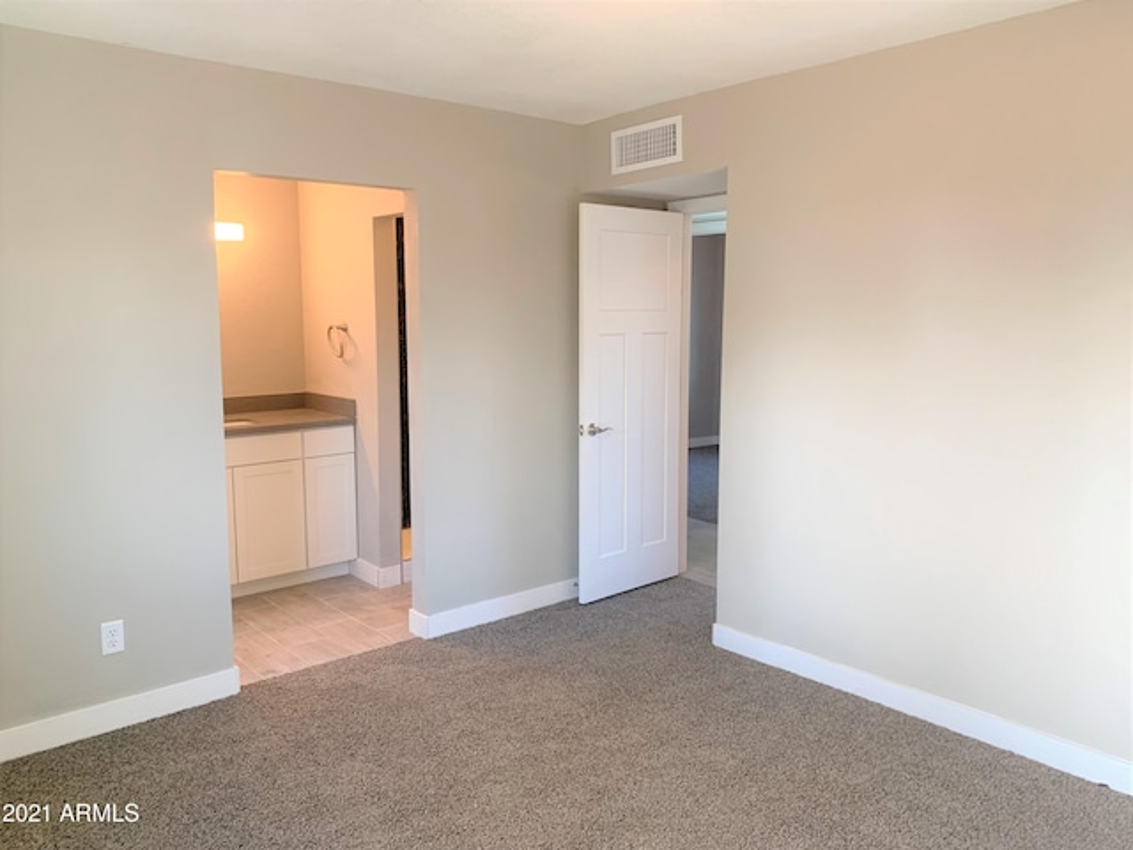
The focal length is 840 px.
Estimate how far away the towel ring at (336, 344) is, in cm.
485.9
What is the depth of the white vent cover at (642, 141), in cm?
399.4
